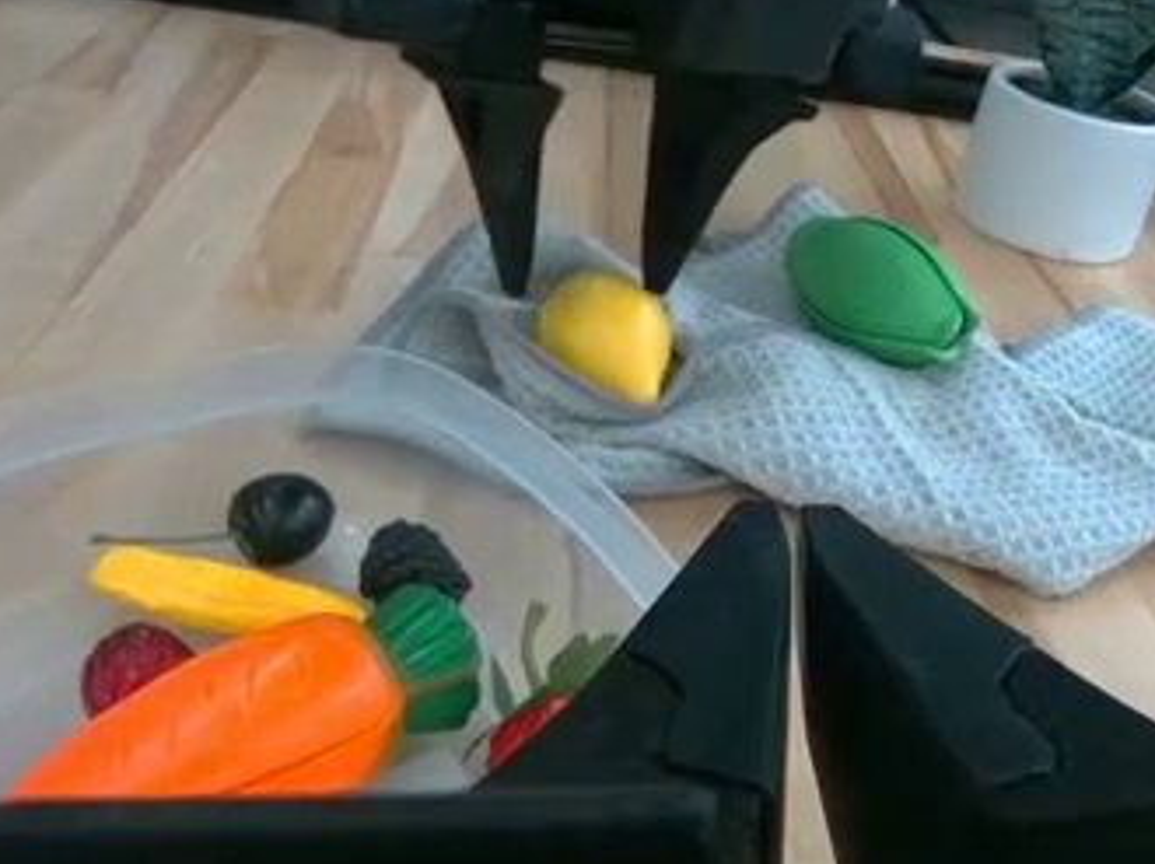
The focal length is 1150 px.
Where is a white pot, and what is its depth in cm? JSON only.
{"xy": [1058, 166], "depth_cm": 55.7}
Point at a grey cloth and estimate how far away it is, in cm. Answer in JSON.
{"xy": [1030, 459], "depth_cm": 37.9}
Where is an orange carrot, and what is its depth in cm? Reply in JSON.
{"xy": [267, 722], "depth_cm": 19.8}
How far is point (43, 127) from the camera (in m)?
0.498
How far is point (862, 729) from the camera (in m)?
0.077
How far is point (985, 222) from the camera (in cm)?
59.1
